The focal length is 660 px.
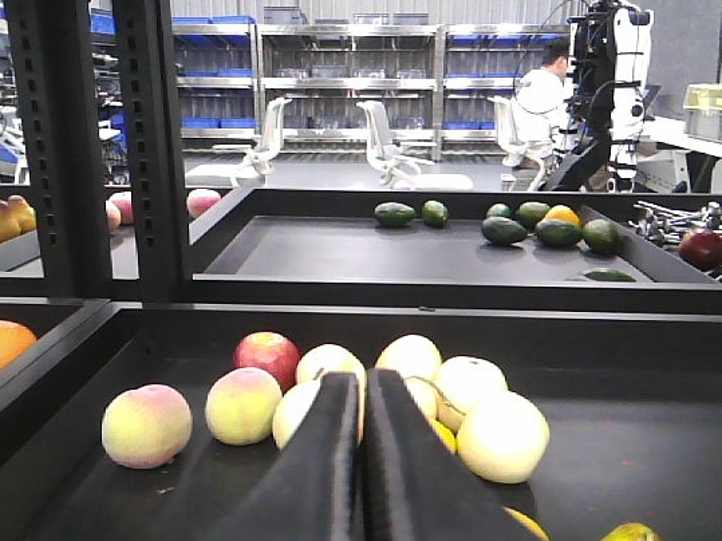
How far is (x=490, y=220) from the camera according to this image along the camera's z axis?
55.19 inches

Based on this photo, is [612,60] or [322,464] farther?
[612,60]

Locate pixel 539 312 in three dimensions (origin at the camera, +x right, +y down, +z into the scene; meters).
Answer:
(0.225, 0.053, 0.844)

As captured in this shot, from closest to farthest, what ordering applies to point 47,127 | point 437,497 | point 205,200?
point 437,497 → point 47,127 → point 205,200

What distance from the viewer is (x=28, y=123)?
0.828 metres

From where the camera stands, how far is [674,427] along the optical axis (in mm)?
718

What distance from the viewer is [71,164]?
0.870 metres

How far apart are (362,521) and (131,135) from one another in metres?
0.788

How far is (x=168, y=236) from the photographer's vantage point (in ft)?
2.856

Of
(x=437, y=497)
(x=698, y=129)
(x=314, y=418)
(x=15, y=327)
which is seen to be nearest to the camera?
(x=437, y=497)

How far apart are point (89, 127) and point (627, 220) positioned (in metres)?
1.218

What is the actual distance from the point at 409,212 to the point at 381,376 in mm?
1429

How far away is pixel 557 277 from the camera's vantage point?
3.898 feet

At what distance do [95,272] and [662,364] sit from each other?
2.493 feet

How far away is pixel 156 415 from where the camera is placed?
0.621 meters

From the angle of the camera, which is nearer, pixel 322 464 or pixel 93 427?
pixel 322 464

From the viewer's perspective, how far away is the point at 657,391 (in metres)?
0.796

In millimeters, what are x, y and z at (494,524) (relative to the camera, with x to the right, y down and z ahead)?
(14, 27, 72)

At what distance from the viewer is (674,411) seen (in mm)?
752

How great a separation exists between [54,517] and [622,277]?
0.843 metres

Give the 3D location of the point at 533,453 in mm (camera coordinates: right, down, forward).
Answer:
(151, 161, 590)

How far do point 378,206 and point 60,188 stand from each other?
2.644 feet

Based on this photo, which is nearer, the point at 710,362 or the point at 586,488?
the point at 586,488
